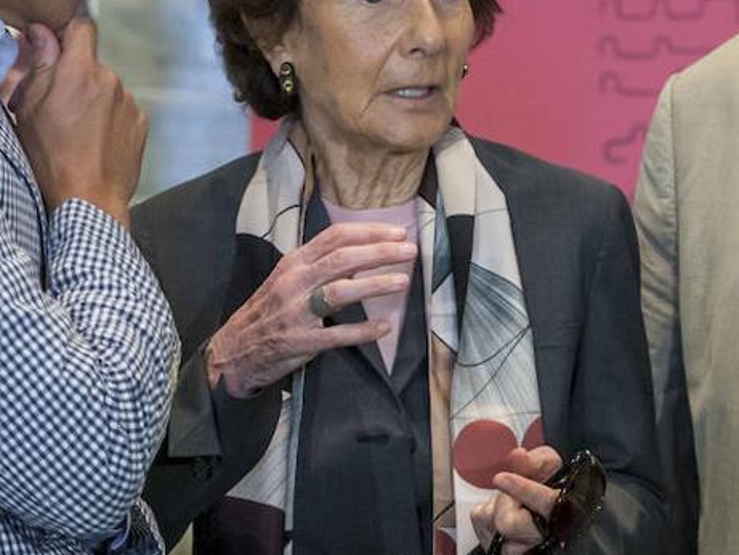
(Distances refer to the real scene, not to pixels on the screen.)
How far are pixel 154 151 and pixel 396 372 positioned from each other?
1.73 metres

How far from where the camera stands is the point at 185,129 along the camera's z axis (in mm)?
4175

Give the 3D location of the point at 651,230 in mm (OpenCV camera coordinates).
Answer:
(385, -64, 2789)

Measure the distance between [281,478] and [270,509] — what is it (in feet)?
0.13

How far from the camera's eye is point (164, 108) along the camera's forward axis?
4.18 m

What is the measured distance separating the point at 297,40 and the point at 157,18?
5.13ft

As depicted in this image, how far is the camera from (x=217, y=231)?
265 cm

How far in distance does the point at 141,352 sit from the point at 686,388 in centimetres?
113

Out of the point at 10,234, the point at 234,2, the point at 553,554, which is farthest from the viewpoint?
the point at 234,2

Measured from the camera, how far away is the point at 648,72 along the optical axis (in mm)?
3843

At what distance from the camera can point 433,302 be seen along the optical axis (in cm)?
259

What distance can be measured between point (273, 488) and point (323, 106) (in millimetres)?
487

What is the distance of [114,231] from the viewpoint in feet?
6.12

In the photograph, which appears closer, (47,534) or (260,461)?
(47,534)

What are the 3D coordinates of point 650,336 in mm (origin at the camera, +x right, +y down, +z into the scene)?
(379, 80, 2762)

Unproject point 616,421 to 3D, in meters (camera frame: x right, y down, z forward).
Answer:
(0.31, 0.18, 2.56)

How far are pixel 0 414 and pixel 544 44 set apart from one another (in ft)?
7.54

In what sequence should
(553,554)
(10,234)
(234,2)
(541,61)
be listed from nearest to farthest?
1. (10,234)
2. (553,554)
3. (234,2)
4. (541,61)

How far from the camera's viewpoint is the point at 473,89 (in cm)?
387

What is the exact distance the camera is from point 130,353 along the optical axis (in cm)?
176

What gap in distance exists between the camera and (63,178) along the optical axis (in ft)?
6.28

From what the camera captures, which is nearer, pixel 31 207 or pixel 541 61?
pixel 31 207

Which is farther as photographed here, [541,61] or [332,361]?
[541,61]
